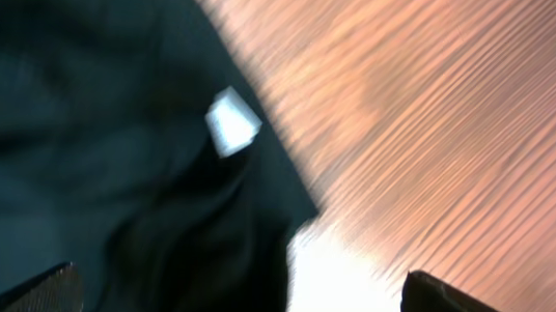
Operator: What is the remaining forward travel for the fingers to reach the black garment at pixel (74, 67) (millimeters)? A rough figure will do. Digits only.
Robot: 130
Operator: The gripper must shift which way to line up with the black garment at pixel (74, 67), left or right?
Robot: left
Operator: How far would my fingertips travel in a straight line to get to the little white tag (millimeters)? A rough figure will do. Digits only.
Robot: 136
Operator: In the hand cam, gripper up or down to aim squarely at the black garment at pixel (74, 67)?
Robot: up
